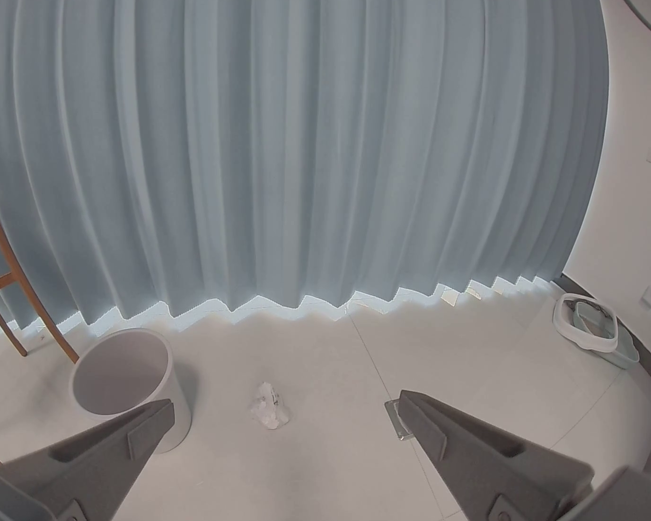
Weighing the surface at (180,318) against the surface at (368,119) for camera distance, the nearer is the surface at (368,119).
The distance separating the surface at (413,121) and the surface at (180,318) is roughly 1050mm.
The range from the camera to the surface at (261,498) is 355mm.
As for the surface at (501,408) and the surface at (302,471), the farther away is the surface at (501,408).
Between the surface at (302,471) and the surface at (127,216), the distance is 872mm.
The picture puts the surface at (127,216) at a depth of 623mm.
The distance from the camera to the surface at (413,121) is 698mm.
